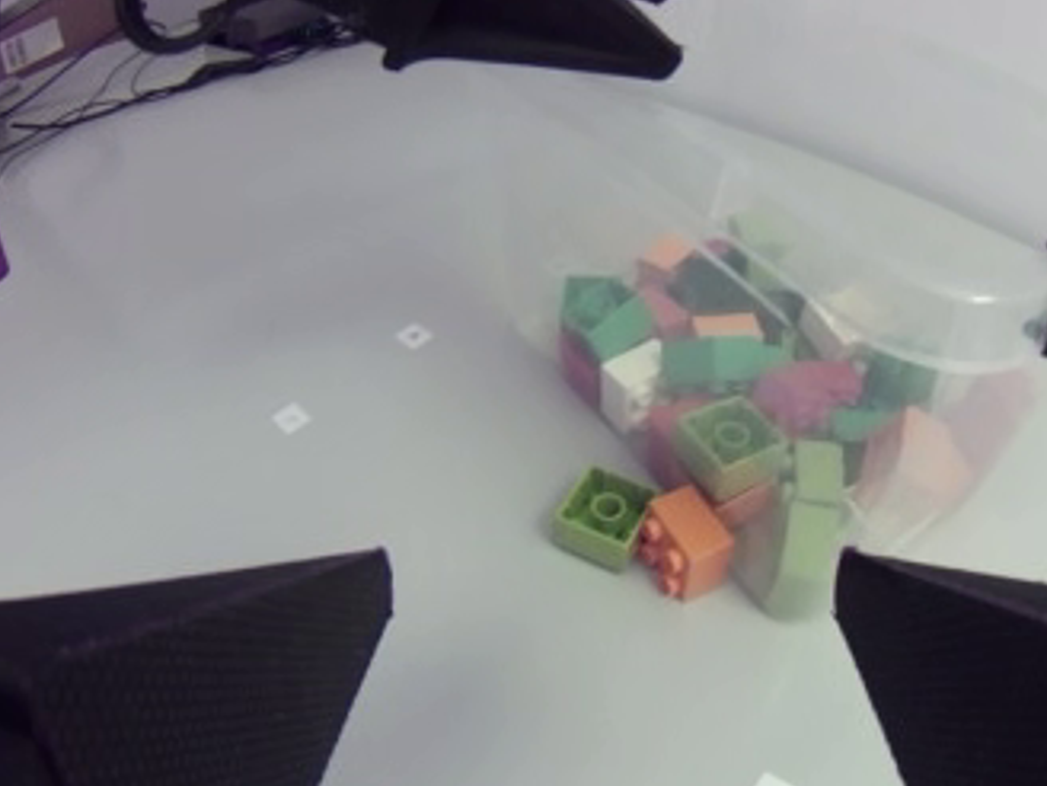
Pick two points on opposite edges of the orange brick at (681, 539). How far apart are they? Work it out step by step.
Real size ≈ 4.2 cm
Opposite edges: (652, 499), (715, 587)
Size in the image = √((715 − 652)² + (587 − 499)²) = 108 px
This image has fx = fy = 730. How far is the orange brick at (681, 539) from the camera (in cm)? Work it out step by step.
Distance from the camera = focal length × real size / size in the image = 730 × 4.2 / 108 = 28.4 cm
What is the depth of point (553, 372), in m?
0.374
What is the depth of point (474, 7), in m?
0.177
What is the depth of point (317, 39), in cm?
82.9
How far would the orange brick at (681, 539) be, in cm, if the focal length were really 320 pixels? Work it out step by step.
Distance from the camera = focal length × real size / size in the image = 320 × 4.2 / 108 = 12.4 cm
